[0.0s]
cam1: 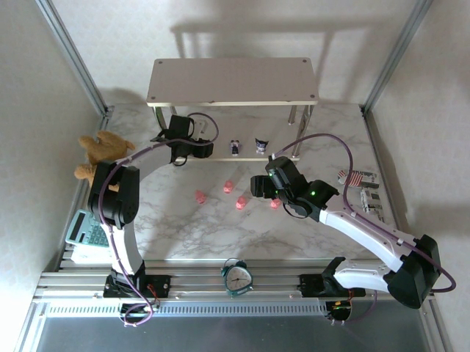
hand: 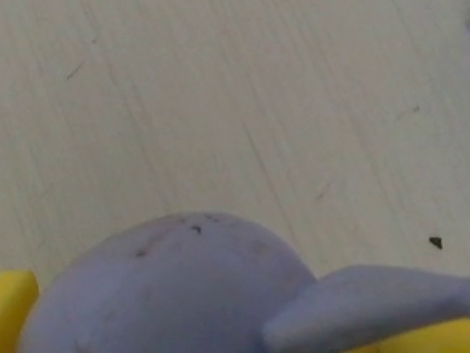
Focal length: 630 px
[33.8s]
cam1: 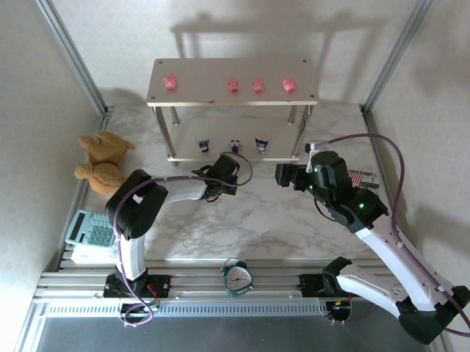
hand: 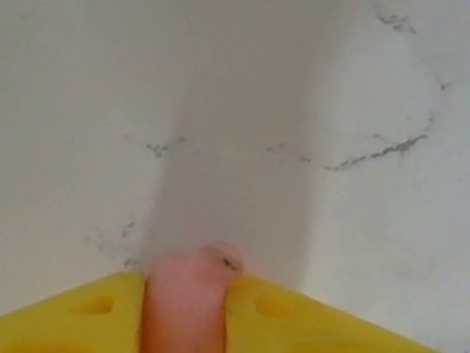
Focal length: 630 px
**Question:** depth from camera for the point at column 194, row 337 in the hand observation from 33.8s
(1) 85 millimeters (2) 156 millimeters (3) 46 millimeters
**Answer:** (1)

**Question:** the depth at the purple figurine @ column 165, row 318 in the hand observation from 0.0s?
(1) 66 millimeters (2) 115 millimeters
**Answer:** (1)

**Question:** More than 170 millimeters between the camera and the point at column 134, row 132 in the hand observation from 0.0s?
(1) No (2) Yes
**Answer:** (1)

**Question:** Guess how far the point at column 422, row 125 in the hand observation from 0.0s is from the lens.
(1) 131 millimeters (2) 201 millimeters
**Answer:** (1)

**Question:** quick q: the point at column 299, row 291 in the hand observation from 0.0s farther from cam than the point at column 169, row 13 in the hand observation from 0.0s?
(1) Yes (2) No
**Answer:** (2)

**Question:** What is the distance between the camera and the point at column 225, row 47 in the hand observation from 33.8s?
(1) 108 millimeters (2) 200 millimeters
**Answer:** (1)

